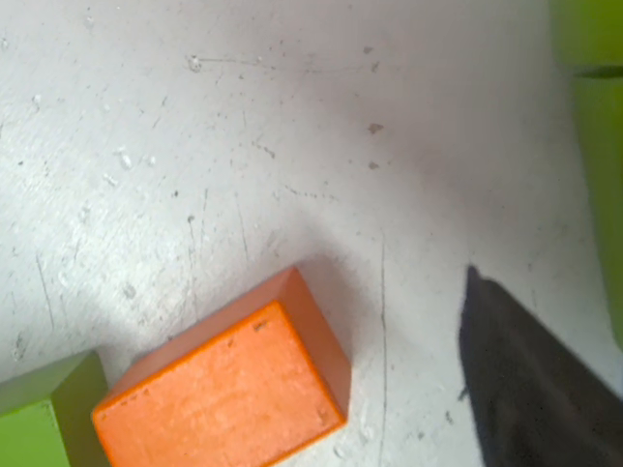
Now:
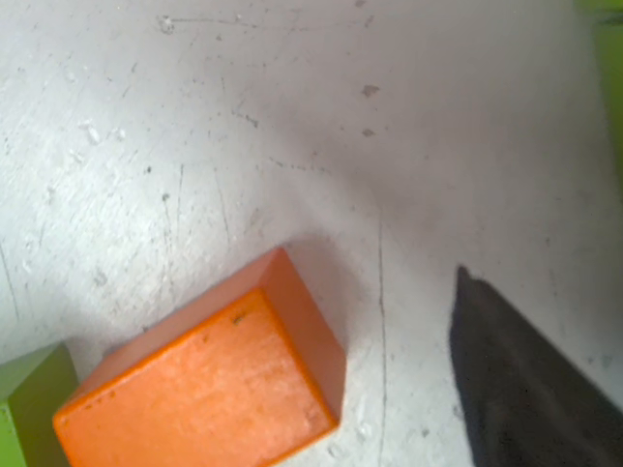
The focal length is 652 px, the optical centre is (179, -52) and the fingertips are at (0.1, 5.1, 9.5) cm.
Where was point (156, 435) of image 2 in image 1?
[184, 429]
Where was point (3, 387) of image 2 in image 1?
[42, 386]
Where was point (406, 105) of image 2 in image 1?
[407, 142]
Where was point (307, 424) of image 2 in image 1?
[318, 420]
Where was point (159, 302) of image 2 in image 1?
[183, 313]
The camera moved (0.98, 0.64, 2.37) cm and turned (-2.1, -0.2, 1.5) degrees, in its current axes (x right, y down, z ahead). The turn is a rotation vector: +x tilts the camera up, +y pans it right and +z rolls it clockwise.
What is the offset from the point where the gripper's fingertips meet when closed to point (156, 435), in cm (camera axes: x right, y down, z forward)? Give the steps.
Same point in image 1: (184, 429)
Lens distortion: small
Without the rotation = (184, 429) rotated by (2.1, 0.2, -1.5) degrees = (198, 393)
Parallax in x = 198 - 156 = 42 px
Pixels from centre = 198 - 179 = 19 px
Depth = (focal length × move right - pixels from centre × move ahead) / parallax = (652 × 0.98 - 19 × 2.37) / 42 = (638.96 - 45.03) / 42 = 593.93 / 42 = 14.1 cm
Right of the camera ≈ -0.5 cm
Down from the camera ≈ 9.8 cm
From the fingertips = (right, down, depth) - fingertips = (-0.5, 9.8, 14.1) - (0.1, 5.1, 9.5) = (-0.6, 4.7, 4.6) cm
Between the fingers? no
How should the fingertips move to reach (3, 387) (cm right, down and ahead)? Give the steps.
Same point in image 1: (42, 386)
Lens distortion: small
Without the rotation = (42, 386) rotated by (2.1, 0.2, -1.5) degrees = (58, 355)
Parallax in x = 58 - 3 = 55 px
Pixels from centre = 58 - 179 = -121 px
Depth = (focal length × move right - pixels from centre × move ahead) / parallax = (652 × 0.98 - (-121) × 2.37) / 55 = (638.96 - (-286.77)) / 55 = 925.73 / 55 = 16.8 cm
Right of the camera ≈ -4.5 cm
Down from the camera ≈ 10.5 cm
From the fingertips = (right, down, depth) - fingertips = (-4.5, 10.5, 16.8) - (0.1, 5.1, 9.5) = (-4.6, 5.4, 7.3) cm
Between the fingers? no
